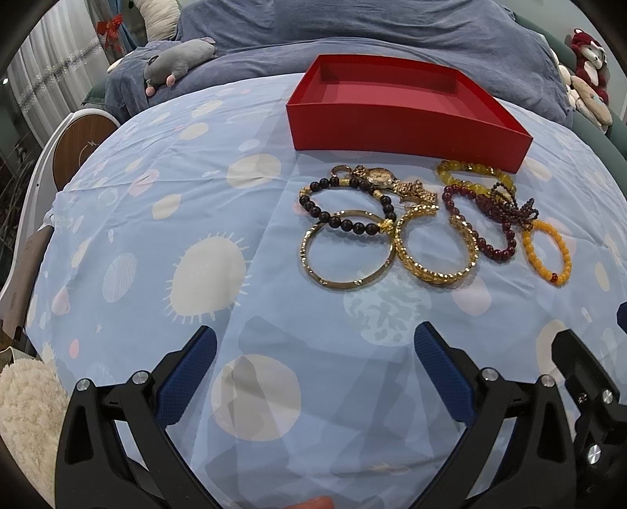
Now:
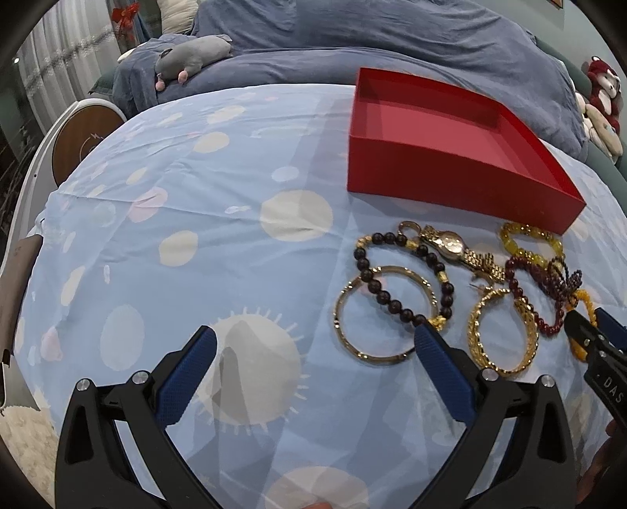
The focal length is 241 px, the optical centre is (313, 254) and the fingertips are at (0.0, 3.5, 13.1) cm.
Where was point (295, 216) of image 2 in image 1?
[251, 171]
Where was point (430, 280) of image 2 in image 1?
[358, 203]
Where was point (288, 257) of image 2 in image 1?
[243, 197]
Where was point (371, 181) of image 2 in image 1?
[312, 139]
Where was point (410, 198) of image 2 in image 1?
[348, 149]
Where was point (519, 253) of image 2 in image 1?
[456, 183]
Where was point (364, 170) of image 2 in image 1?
[305, 130]
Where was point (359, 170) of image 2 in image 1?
[301, 131]
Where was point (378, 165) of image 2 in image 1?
[313, 124]
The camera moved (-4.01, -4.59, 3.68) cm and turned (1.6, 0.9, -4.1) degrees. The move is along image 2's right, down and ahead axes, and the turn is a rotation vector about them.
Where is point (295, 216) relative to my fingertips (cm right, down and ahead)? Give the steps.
In image 1: (251, 171)
Lens distortion: too large to triangulate
Depth: about 16.9 cm
Right of the camera = (x - centre x) * depth / focal length = (295 - 313) * 16.9 / 241 = -1.3 cm
Down from the camera = (y - centre y) * depth / focal length = (216 - 254) * 16.9 / 241 = -2.7 cm
From the fingertips = (right, down, depth) - fingertips = (-1.3, -2.7, 16.9) - (0.0, 3.5, 13.1) = (-1.3, -6.2, 3.8) cm
If I closed now, would that point be between the fingertips? no
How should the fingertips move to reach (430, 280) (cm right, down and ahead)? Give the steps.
In image 1: (358, 203)
Lens distortion: too large to triangulate
Depth: about 13.6 cm
Right of the camera: about 7.2 cm
Down from the camera: about 1.6 cm
From the fingertips = (right, down, depth) - fingertips = (7.2, 1.6, 13.6) - (0.0, 3.5, 13.1) = (7.2, -1.9, 0.5) cm
If I closed now, would that point be between the fingertips? no
